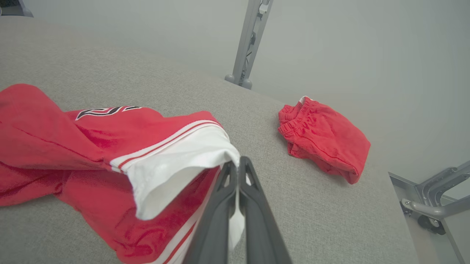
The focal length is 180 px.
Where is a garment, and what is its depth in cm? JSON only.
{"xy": [126, 161], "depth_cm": 12.3}
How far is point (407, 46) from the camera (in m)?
0.50
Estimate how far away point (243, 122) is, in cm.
33.0
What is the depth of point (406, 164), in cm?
75.6
